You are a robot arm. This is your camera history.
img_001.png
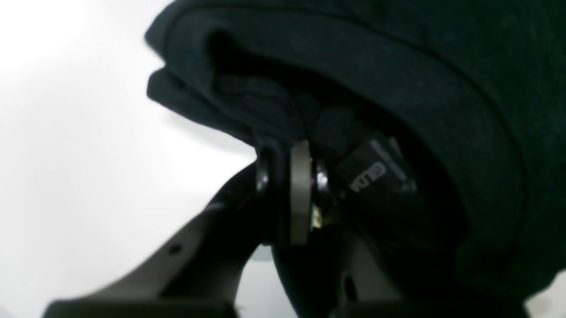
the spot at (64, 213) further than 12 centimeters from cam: yes
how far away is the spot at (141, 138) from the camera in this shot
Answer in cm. 13.1 centimeters
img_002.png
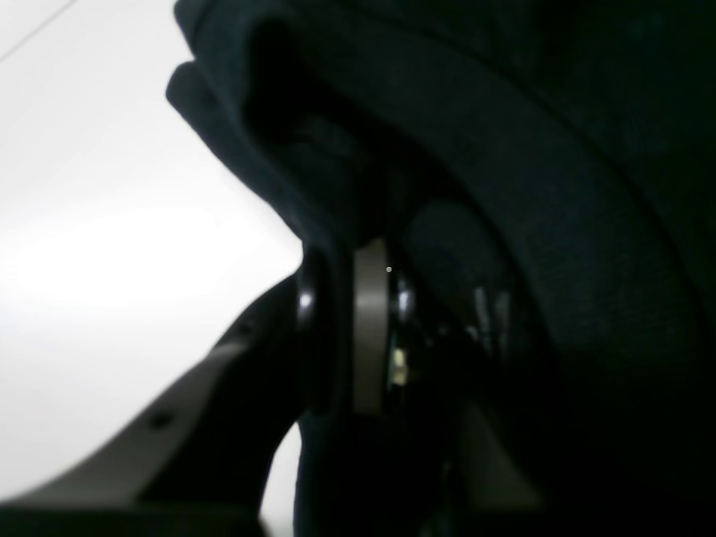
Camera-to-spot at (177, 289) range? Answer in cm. 14.8 centimeters
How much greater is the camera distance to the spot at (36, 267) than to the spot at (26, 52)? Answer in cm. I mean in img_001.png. 5.3 centimeters
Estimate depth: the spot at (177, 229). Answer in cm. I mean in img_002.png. 14.4 centimeters
